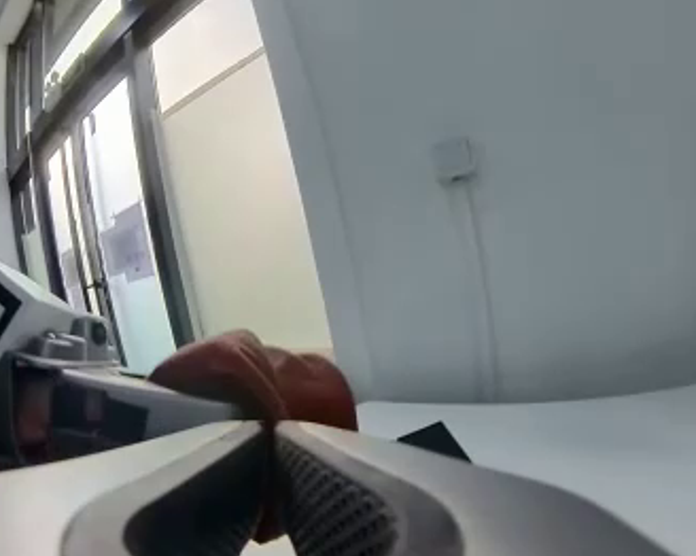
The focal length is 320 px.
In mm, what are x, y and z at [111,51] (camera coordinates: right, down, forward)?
(-1246, -1294, 1219)

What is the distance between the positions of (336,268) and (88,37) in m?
2.588

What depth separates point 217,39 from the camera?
1127 millimetres

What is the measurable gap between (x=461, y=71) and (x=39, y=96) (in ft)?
10.731

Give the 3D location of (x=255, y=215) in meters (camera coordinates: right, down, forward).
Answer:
(-0.355, -0.247, 1.200)

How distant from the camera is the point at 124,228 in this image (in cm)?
147.8

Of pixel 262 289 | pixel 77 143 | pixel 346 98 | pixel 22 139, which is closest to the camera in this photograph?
pixel 346 98

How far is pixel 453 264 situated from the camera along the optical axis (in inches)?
28.06

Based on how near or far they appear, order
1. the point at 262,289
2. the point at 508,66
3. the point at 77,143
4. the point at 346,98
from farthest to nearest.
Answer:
the point at 77,143
the point at 262,289
the point at 346,98
the point at 508,66

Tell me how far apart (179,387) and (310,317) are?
1042mm

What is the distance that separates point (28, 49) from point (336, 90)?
3.862 m

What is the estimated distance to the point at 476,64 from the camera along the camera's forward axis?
0.615 meters

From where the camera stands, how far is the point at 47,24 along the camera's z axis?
65.06 inches

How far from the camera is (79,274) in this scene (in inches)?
64.57

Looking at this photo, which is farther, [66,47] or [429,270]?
[66,47]

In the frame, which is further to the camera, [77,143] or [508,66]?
[77,143]

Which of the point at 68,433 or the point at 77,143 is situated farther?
the point at 77,143

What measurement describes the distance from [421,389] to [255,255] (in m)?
0.793

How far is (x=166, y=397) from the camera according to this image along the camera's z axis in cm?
12.8

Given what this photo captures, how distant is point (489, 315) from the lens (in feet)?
2.313

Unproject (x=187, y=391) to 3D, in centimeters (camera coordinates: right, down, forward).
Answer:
(-7.8, 5.9, 14.3)

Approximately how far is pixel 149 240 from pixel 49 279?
145.7cm

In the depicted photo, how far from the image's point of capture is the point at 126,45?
118.4cm
